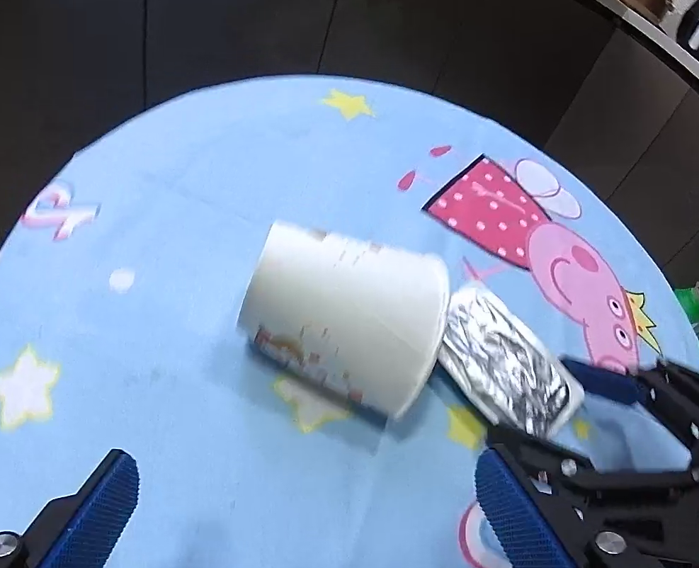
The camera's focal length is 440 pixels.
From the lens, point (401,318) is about 17.4 cm away.
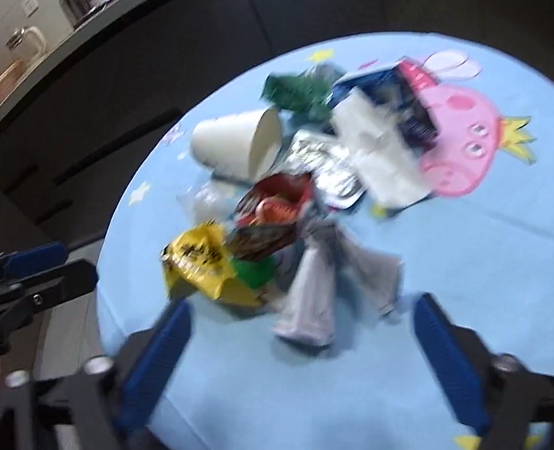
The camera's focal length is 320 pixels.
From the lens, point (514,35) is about 72.1 cm away.
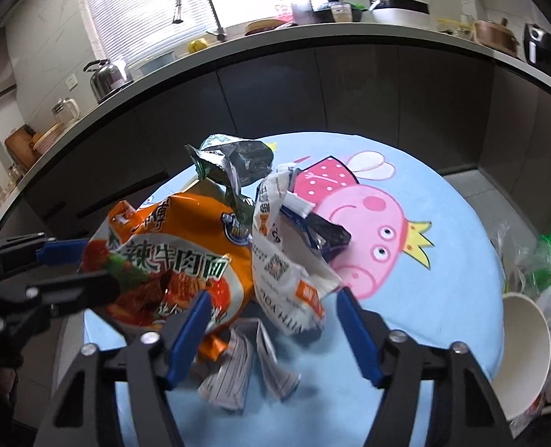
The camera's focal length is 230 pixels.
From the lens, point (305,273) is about 16.1 cm away.
